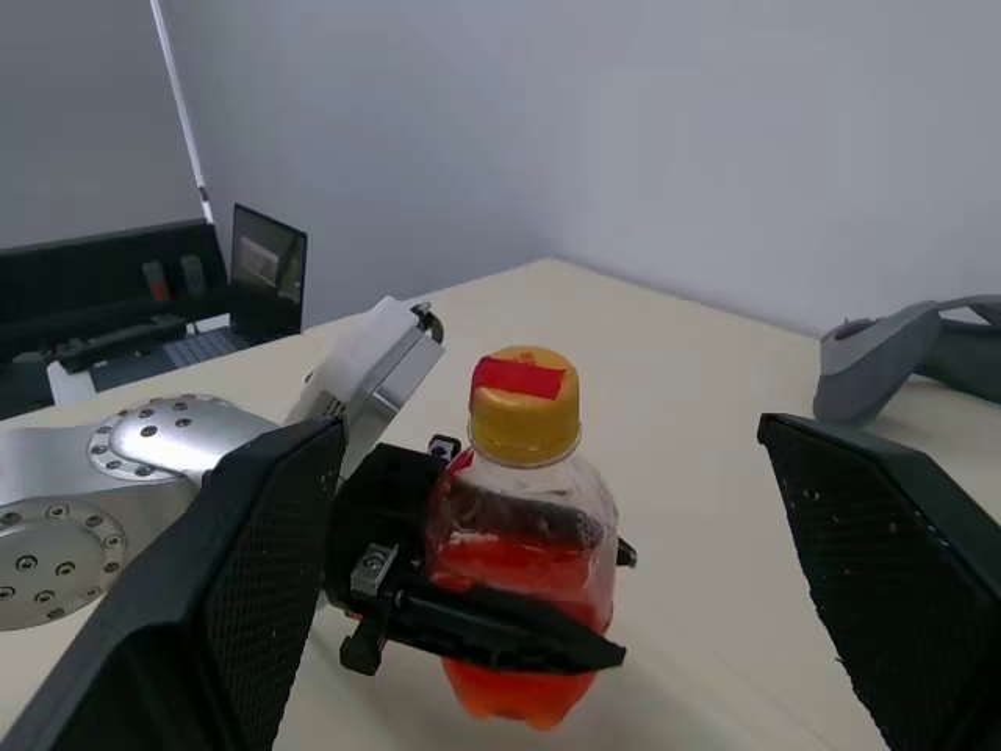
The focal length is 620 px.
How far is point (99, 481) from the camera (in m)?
0.196
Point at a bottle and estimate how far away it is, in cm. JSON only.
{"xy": [523, 520], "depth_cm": 17.9}
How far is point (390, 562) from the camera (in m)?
0.191
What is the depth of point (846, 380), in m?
0.447
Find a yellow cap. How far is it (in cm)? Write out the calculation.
Location: (526, 387)
Endpoints: (524, 346), (524, 463)
Apparent span = 463 − 346 = 117 px
Actual span ≈ 3.3 cm
Distance from the camera = focal length × actual span ÷ apparent span = 620 × 3.3 ÷ 117 = 17.5 cm
